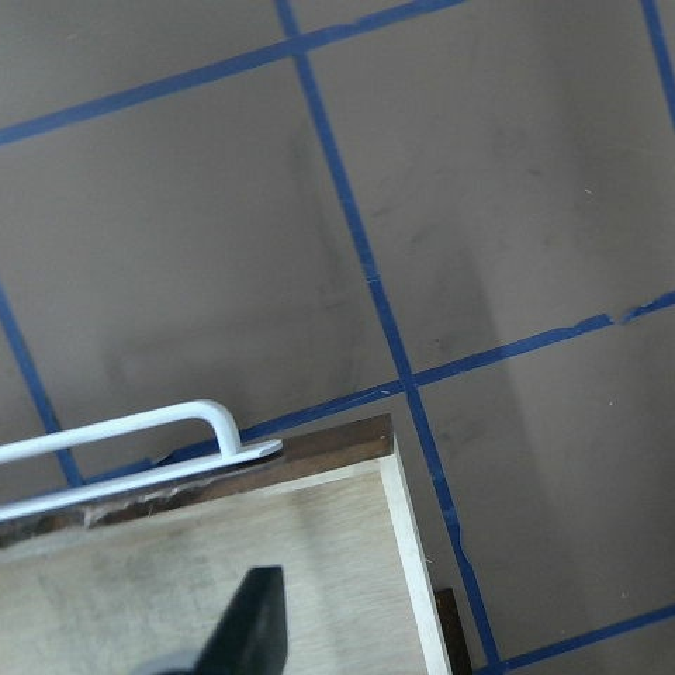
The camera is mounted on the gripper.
**Question:** tool tip to the handle located at (210, 411), in tool frame
(Unit: cm) No need to be exact. Write numbers in words.
**Answer:** left by twelve centimetres, up by one centimetre and forward by sixteen centimetres

